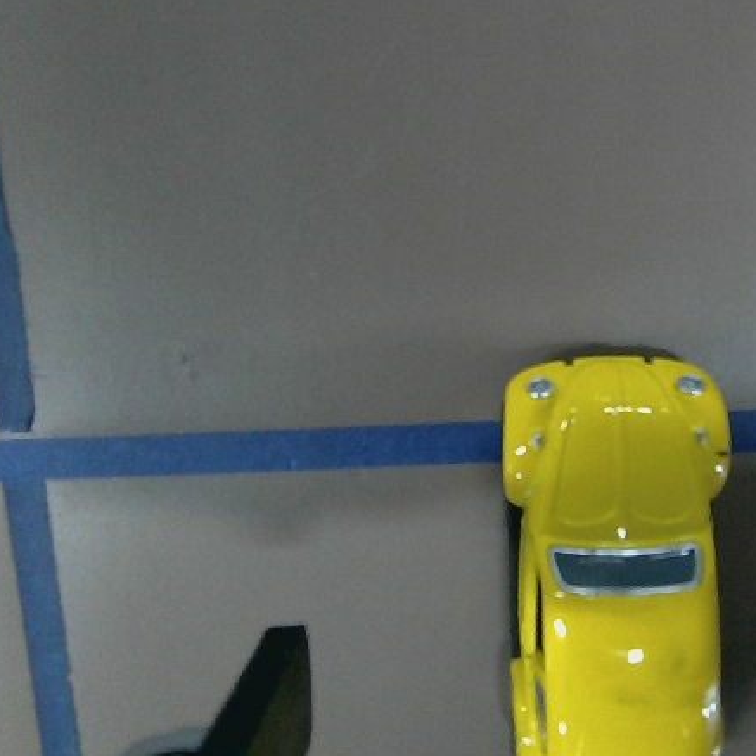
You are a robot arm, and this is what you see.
- vertical error from the gripper axis to the car at pixel (618, 440), wrist view (meters): up 0.038
- the car at pixel (618, 440) distance from viewpoint (meters): 0.163
- sideways alignment to the car at pixel (618, 440) (meters): right 0.013
